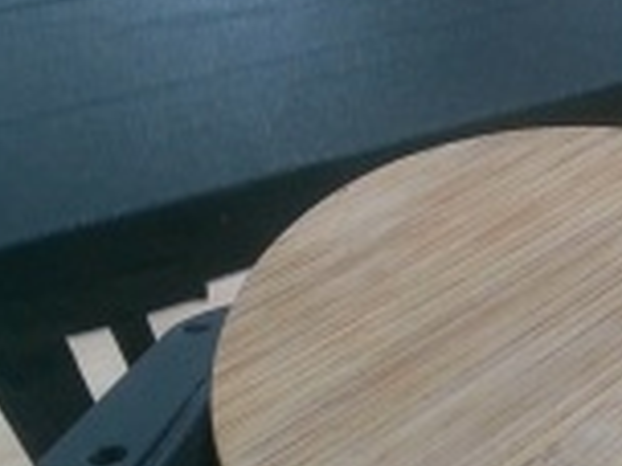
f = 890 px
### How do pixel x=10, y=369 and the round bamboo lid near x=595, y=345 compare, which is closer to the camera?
The round bamboo lid near x=595, y=345.

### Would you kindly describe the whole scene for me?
A round, light brown piece with a wood-like grain fills much of the lower right of this slightly blurry close-up. A dark grey mechanical part with holes in it reaches in from the lower left beside it. Behind them are a blue-grey panel with faint lines, a dark area and some pale strips.

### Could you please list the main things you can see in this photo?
Round wooden disc, dark gripper part, blue-grey panel, pale strips

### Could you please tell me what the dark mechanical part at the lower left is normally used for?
Gripping and holding objects

